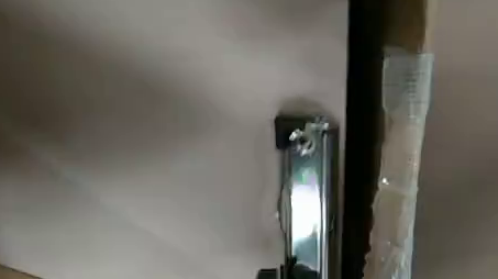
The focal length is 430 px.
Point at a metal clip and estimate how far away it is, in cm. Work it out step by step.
Position in the image: (307, 138)
Edge pixels: (305, 117), (312, 269)
Apparent span = sqrt((312 - 305)^2 + (269 - 117)^2) = 152 px
Actual span ≈ 4.8 cm
Depth = focal length * actual span / apparent span = 430 * 4.8 / 152 = 13.6 cm
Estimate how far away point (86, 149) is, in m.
0.14
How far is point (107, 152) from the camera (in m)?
0.14
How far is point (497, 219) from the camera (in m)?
0.41
